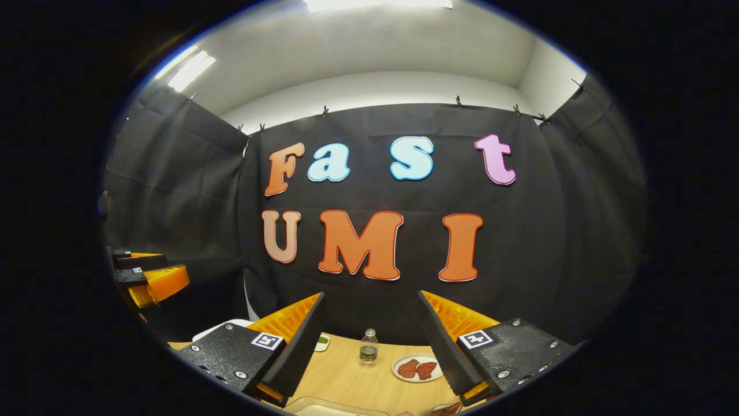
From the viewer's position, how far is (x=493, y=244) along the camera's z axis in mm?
587

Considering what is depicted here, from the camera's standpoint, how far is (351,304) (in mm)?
688

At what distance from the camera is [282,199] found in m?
0.865

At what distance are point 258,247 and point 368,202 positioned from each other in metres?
0.662

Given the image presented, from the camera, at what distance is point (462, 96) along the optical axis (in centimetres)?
78.6

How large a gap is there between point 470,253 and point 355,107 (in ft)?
3.286

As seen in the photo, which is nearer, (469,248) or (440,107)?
(469,248)

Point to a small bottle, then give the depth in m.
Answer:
(368, 347), 0.416 m

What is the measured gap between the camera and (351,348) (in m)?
0.565

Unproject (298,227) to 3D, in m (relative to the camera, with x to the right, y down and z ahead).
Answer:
(-0.337, 0.084, 0.810)

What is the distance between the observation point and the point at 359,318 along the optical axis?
0.669 metres

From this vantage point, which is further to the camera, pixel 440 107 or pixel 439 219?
pixel 440 107

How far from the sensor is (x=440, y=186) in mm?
679

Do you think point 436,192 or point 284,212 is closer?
point 436,192

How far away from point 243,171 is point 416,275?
3.884 feet

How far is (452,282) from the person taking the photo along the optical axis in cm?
60.2

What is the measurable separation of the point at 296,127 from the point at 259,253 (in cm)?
84.9

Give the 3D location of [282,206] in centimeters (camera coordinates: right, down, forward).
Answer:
(-44.7, -3.1, 85.7)
